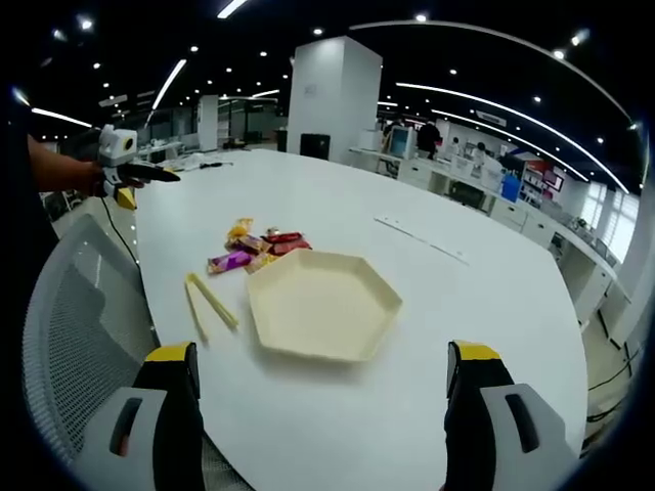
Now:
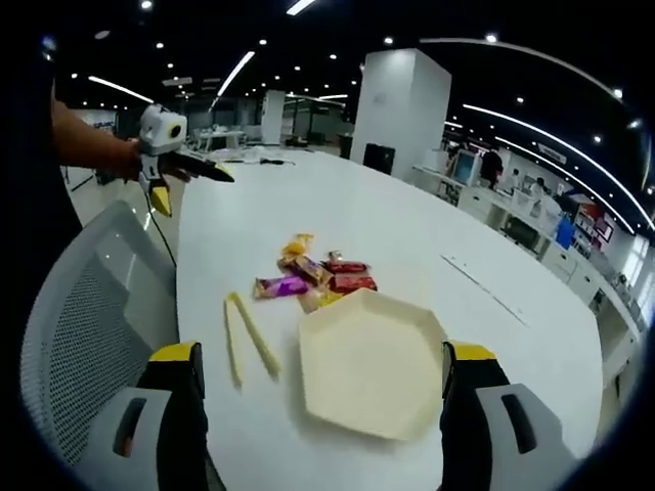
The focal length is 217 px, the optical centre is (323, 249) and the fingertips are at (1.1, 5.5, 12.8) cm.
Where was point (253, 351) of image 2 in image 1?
[215, 316]
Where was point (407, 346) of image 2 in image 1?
[346, 290]
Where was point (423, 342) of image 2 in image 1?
[360, 285]
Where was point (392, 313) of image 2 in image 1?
[328, 266]
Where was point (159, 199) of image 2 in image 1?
[125, 198]
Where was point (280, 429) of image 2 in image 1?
[245, 369]
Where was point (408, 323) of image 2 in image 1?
[345, 272]
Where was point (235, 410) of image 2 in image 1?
[207, 364]
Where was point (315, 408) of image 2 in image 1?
[270, 343]
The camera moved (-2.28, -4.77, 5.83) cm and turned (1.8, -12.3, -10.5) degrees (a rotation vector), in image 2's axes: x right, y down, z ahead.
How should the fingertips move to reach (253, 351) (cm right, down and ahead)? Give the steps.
Same point in image 1: (215, 316)
Lens distortion: too large to triangulate
Estimated depth ≈ 23.3 cm
Right of the camera ≈ -8.5 cm
Down from the camera ≈ 12.4 cm
Offset = (right, down, depth) - fingertips = (-8.5, 12.4, 23.3) - (1.1, 5.5, 12.8) = (-9.6, 6.9, 10.5) cm
Would closing now pinch that exact spot? no
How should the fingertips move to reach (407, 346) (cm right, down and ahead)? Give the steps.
Same point in image 1: (346, 290)
Lens distortion: too large to triangulate
Estimated depth ≈ 26.2 cm
Right of the camera ≈ 11.6 cm
Down from the camera ≈ 13.4 cm
Offset = (right, down, depth) - fingertips = (11.6, 13.4, 26.2) - (1.1, 5.5, 12.8) = (10.5, 7.9, 13.4) cm
Would closing now pinch that exact spot? no
